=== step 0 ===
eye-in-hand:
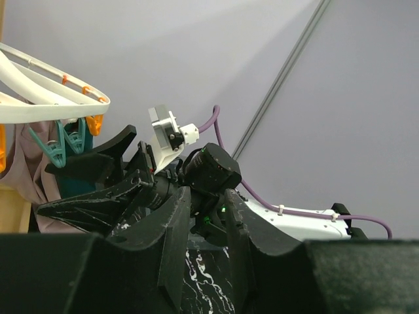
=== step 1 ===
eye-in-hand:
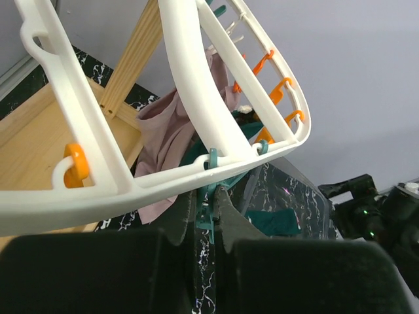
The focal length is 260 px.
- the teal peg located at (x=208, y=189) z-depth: 13.3cm
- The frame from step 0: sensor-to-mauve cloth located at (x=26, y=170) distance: 56.9cm
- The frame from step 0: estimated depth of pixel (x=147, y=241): 7.1cm
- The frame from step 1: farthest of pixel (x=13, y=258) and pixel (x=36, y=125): pixel (x=36, y=125)
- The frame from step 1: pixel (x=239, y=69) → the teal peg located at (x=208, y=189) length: 13.9cm
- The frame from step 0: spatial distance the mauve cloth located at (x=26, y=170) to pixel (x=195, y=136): 48.3cm
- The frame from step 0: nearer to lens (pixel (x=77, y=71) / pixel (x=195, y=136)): pixel (x=195, y=136)
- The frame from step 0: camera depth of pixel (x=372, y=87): 85.4cm
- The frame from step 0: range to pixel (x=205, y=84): 96.2cm
